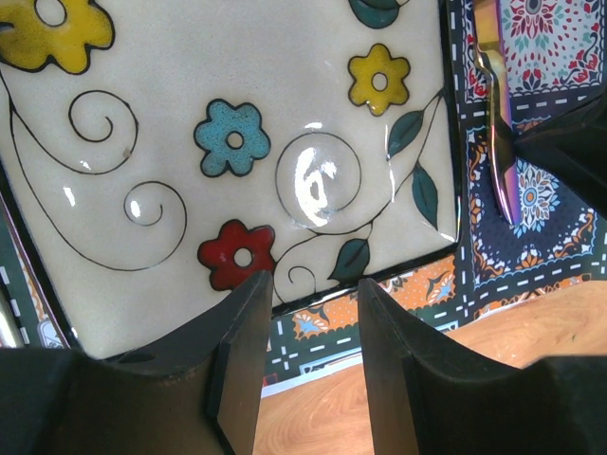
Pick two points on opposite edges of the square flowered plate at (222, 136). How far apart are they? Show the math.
True size ≈ 21.2 cm
Opposite edges: (8, 178), (457, 178)
Size in pixels = 457 − 8 = 449 px
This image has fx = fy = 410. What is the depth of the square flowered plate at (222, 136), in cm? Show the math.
Depth = focal length × true size ÷ size in pixels = 410 × 21.2 ÷ 449 = 19.4 cm
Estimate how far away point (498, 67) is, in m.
0.237
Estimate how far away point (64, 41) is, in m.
0.162
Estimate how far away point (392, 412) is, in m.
0.079
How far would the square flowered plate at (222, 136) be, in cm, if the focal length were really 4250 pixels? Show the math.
Depth = focal length × true size ÷ size in pixels = 4250 × 21.2 ÷ 449 = 200.7 cm
